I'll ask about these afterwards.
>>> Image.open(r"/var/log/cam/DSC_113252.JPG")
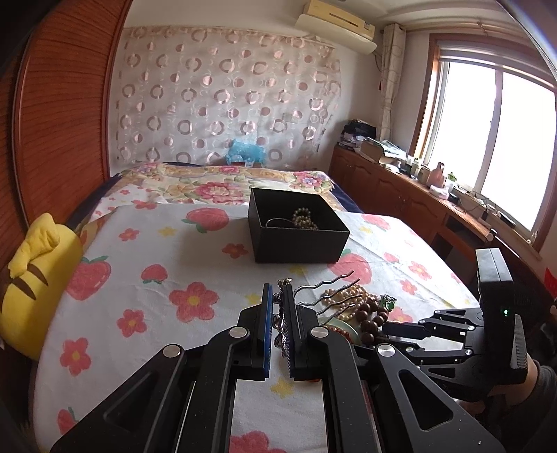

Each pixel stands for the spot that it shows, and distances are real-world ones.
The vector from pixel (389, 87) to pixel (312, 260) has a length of 2.3 metres.
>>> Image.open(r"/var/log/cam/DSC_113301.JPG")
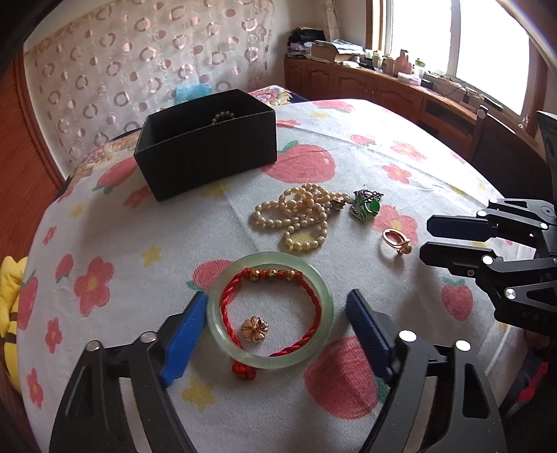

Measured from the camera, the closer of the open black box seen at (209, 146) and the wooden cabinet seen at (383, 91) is the open black box.
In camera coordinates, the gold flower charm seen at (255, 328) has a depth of 0.1 metres.
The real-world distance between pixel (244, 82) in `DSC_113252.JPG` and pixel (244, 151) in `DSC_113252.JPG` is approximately 0.7 metres.
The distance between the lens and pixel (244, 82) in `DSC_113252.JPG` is 1.6 metres.
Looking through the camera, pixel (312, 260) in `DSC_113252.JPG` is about 0.3 metres away.
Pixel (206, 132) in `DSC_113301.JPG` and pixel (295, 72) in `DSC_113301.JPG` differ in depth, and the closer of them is pixel (206, 132) in `DSC_113301.JPG`.
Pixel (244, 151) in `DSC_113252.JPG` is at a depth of 2.0 metres.
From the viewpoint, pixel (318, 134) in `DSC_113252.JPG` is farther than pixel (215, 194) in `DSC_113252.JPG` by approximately 1.0 metres.
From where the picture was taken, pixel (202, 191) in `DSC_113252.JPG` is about 1.1 metres away.
